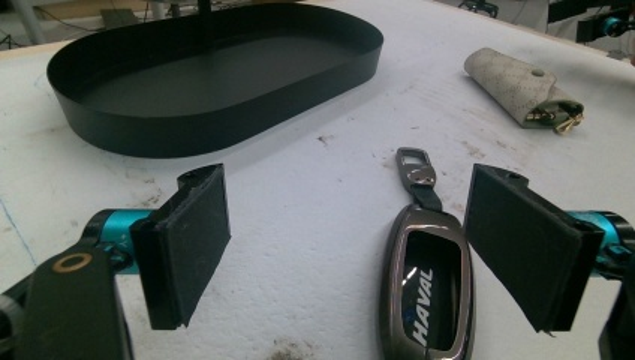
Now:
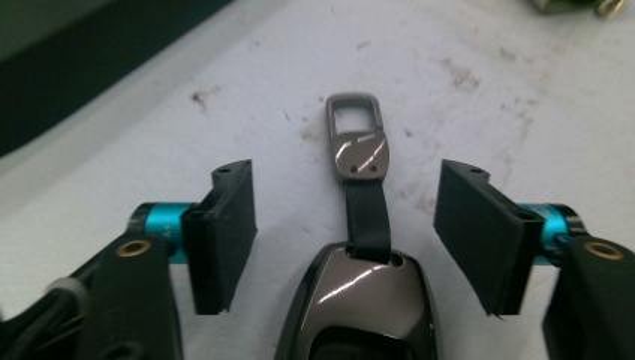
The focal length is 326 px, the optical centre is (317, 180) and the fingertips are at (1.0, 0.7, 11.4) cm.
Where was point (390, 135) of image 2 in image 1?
[435, 171]
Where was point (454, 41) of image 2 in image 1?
[469, 133]
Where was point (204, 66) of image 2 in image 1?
[323, 125]
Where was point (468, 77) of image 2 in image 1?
[477, 151]
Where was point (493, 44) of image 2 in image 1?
[492, 138]
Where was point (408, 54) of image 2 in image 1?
[441, 136]
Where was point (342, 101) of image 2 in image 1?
[406, 151]
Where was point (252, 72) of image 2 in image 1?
[351, 131]
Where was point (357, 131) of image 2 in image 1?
[417, 164]
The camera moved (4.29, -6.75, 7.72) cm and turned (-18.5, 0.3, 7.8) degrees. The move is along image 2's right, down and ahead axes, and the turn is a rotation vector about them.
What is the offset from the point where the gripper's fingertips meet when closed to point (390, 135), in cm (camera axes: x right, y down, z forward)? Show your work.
Match in image 1: (435, 171)
Lens distortion: small
Without the rotation = (435, 171) rotated by (18.5, -0.3, -7.8) degrees = (432, 44)
Disparity in y = 44 − 135 = -91 px
Pixels from centre = 44 − 180 = -136 px
Depth = (focal length × move down − pixels from centre × move ahead) ÷ disparity = (326 × (-6.75) − (-136) × 7.72) ÷ (-91) = (-2200.5 − (-1049.92)) ÷ (-91) = -1150.58 ÷ (-91) = 12.6 cm
Right of the camera = (x − centre x) × depth ÷ focal length = (390 − 317) × 12.6 ÷ 326 = 2.8 cm
Down from the camera = (y − centre y) × depth ÷ focal length = (135 − 180) × 12.6 ÷ 326 = -1.7 cm
From the fingertips = (right, down, depth) − fingertips = (2.8, -1.7, 12.6) − (1.0, 0.7, 11.4) = (1.8, -2.4, 1.2) cm
Would closing now pinch that exact spot? no
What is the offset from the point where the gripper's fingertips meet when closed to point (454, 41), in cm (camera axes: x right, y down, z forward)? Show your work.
Match in image 1: (469, 133)
Lens distortion: small
Without the rotation = (469, 133) rotated by (18.5, -0.3, -7.8) degrees = (469, -7)
Disparity in y = -7 − 41 = -48 px
Pixels from centre = -7 − 180 = -187 px
Depth = (focal length × move down − pixels from centre × move ahead) ÷ disparity = (326 × (-6.75) − (-187) × 7.72) ÷ (-48) = (-2200.5 − (-1443.64)) ÷ (-48) = -756.86 ÷ (-48) = 15.8 cm
Right of the camera = (x − centre x) × depth ÷ focal length = (454 − 317) × 15.8 ÷ 326 = 6.6 cm
Down from the camera = (y − centre y) × depth ÷ focal length = (41 − 180) × 15.8 ÷ 326 = -6.7 cm
From the fingertips = (right, down, depth) − fingertips = (6.6, -6.7, 15.8) − (1.0, 0.7, 11.4) = (5.6, -7.4, 4.4) cm
Would closing now pinch that exact spot? no
